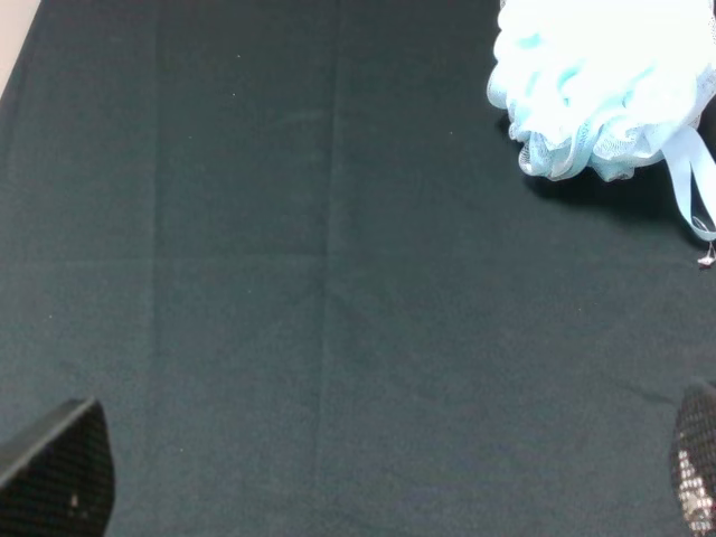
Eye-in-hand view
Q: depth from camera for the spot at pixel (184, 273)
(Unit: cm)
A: 38.8 cm
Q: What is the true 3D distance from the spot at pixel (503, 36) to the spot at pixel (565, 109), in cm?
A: 6.2 cm
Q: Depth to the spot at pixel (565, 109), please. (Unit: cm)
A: 37.4 cm
